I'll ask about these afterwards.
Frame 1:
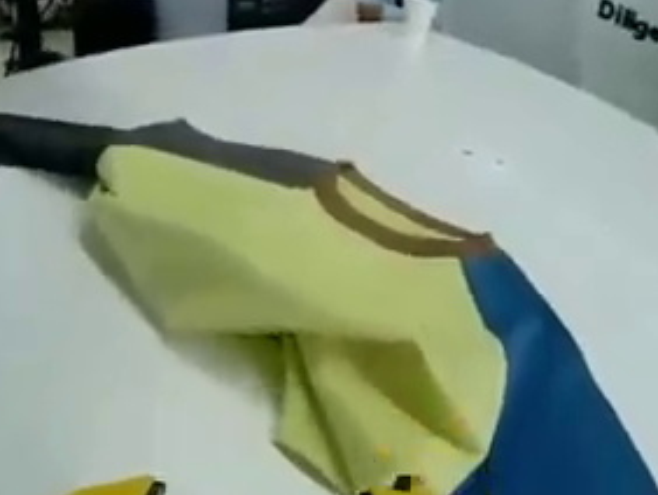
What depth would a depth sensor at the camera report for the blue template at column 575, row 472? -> About 196 mm.
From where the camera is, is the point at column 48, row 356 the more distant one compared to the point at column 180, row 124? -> Nope.
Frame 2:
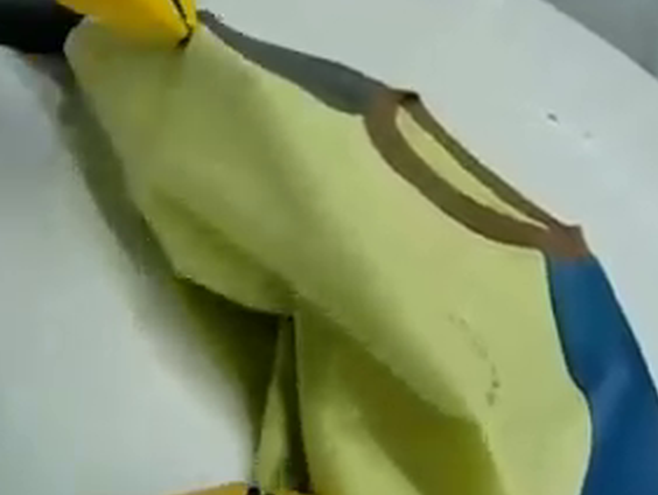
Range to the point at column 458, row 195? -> About 228 mm.
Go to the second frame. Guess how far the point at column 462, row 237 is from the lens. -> About 208 mm.
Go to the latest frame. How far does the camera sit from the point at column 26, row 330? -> About 125 mm.
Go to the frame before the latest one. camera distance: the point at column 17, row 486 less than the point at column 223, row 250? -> Yep.
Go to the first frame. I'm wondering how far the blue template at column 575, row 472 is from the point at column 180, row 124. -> About 381 mm.
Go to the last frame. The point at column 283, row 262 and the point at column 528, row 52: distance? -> About 467 mm.
